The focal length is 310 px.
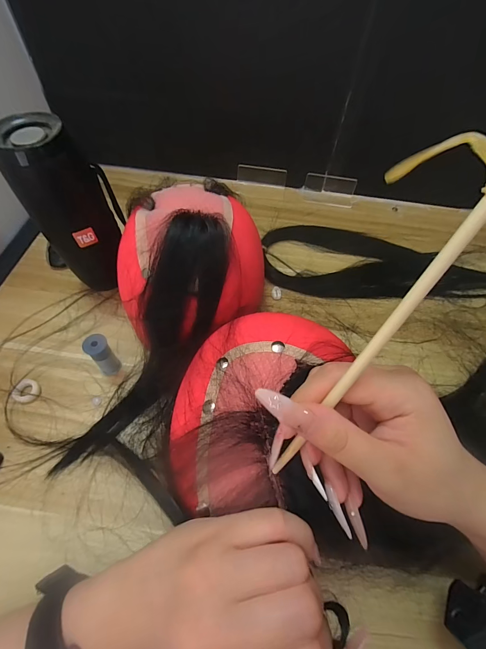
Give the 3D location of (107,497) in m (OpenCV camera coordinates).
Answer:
(-0.118, 0.150, 0.266)

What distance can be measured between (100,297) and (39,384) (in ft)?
0.393

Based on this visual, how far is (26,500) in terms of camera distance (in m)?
0.261

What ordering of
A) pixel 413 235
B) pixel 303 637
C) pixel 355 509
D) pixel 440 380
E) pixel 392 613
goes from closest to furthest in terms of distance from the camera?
pixel 303 637
pixel 355 509
pixel 392 613
pixel 440 380
pixel 413 235

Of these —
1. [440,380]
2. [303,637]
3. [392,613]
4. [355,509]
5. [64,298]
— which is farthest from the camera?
[64,298]

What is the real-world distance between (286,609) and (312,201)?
507mm

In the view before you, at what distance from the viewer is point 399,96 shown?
2.057 ft

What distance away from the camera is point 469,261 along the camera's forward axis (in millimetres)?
439

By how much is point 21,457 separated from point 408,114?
2.791ft

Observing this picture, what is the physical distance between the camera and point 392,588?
0.790 feet

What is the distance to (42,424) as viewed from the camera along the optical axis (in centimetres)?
29.5

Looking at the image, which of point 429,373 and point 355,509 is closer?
point 355,509

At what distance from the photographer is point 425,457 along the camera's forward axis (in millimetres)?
144

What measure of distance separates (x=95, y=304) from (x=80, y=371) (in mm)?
90

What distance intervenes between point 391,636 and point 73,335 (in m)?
0.394

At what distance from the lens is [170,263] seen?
26.5 cm

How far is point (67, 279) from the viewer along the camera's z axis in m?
0.392

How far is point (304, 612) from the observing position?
12.8 cm

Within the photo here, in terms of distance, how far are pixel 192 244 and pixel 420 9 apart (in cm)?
67.7

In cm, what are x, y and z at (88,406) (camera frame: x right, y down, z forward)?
(-15.4, 8.2, 30.6)

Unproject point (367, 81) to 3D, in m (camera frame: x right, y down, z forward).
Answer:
(0.263, -0.511, 0.644)

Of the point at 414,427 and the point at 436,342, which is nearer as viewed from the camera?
the point at 414,427

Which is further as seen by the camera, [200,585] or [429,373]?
[429,373]
